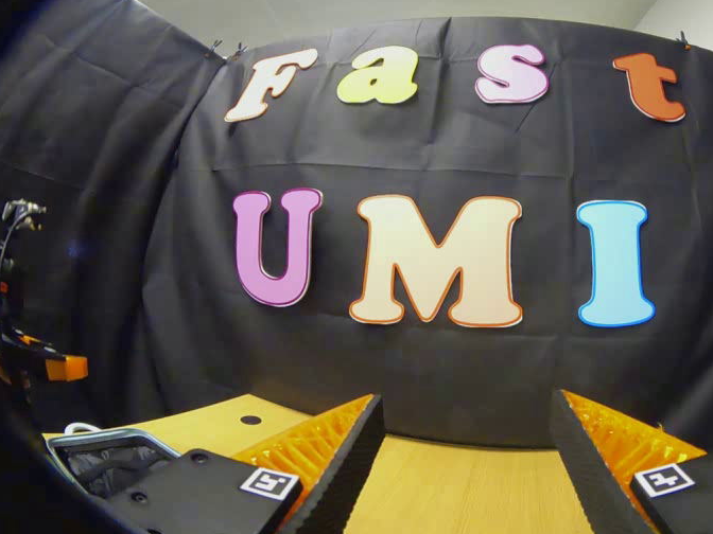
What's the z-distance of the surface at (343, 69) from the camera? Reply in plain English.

Approximately 87.5 centimetres.

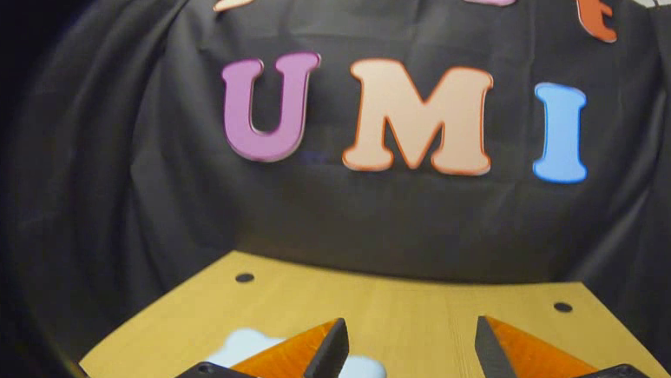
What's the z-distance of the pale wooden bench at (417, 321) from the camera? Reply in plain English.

Approximately 48.4 centimetres.

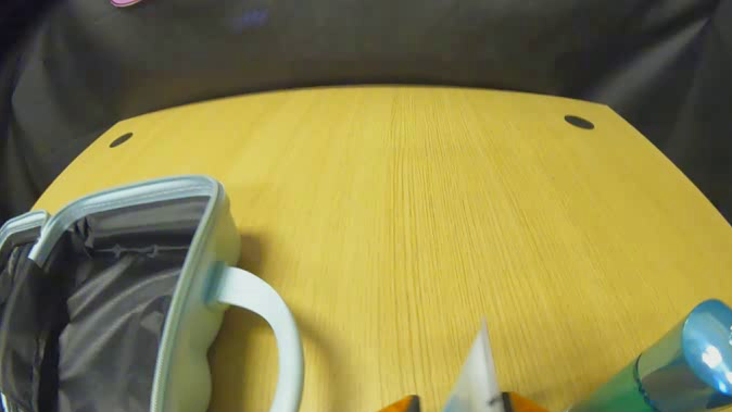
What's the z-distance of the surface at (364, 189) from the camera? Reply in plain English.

Approximately 34.4 centimetres.

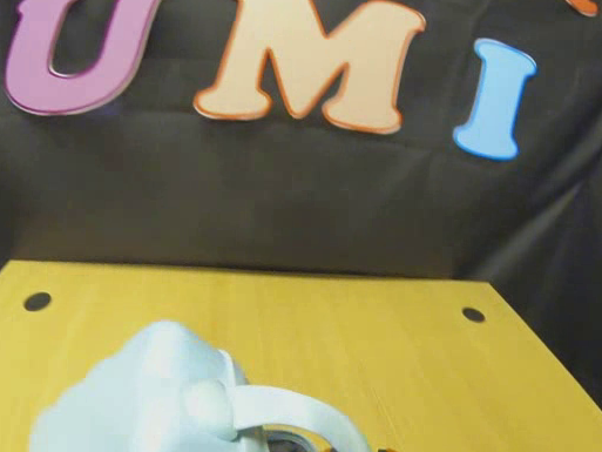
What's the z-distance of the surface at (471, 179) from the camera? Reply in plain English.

Approximately 68.5 centimetres.

